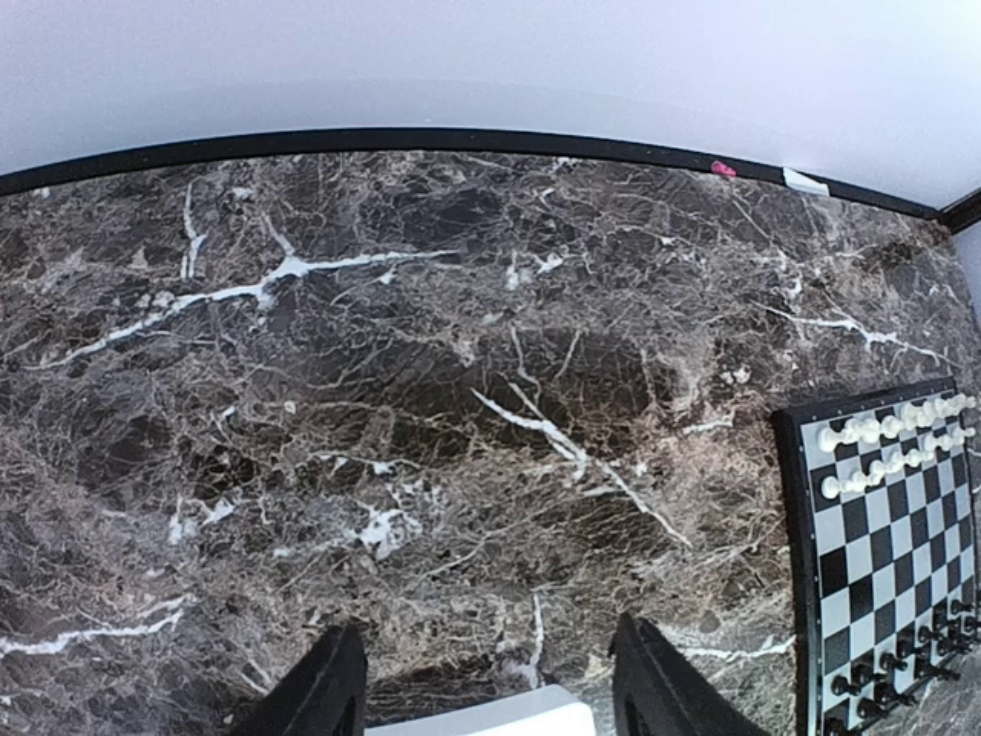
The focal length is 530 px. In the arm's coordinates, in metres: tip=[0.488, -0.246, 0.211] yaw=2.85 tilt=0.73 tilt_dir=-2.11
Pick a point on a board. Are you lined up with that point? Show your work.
Board: pixel (883, 555)
Where the gripper would land if lowered vertically: (413, 565)
Error right in the picture ≈ 0.362 m
Error up in the picture ≈ -0.032 m
Picture right, in the arm's axes = (cos(yaw), sin(yaw)) = (cos(2.85), sin(2.85)) = (-0.958, 0.287)
Picture up, in the arm's axes = (-sin(yaw), cos(yaw)) = (-0.287, -0.958)
Move = error right · picture right + error up · picture up = 0.362 · (-0.958, 0.287) + (-0.032) · (-0.287, -0.958) = (-0.338, 0.135) m
Goal = tip + move = (0.488, -0.246) + (-0.338, 0.135) = (0.150, -0.111) m
Length of the move = √((-0.338)² + 0.135²) = 0.364 m
Lined up (within 0.02 m)? 0.364 ≥ 0.02, so no
